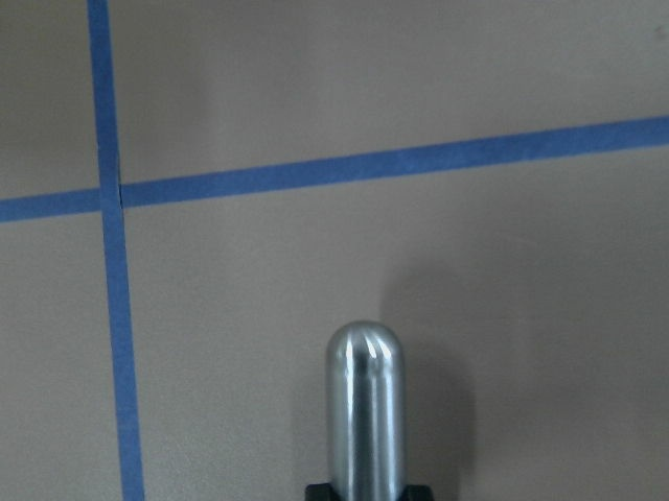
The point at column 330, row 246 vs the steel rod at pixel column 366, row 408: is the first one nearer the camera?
Nope.
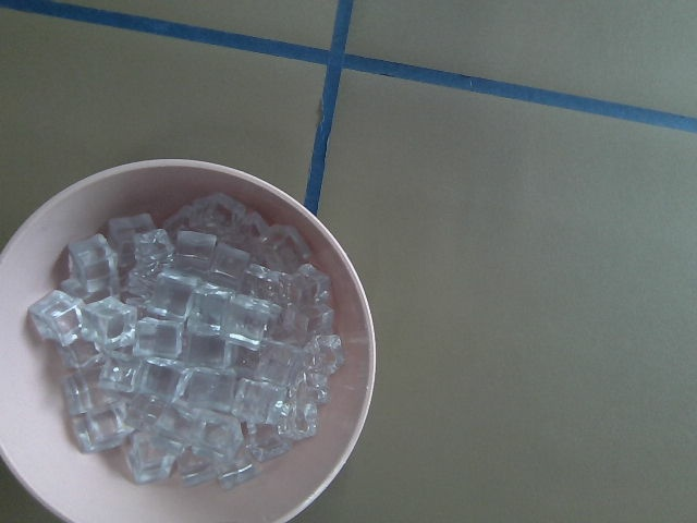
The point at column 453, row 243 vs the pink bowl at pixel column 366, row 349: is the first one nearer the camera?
Nope.
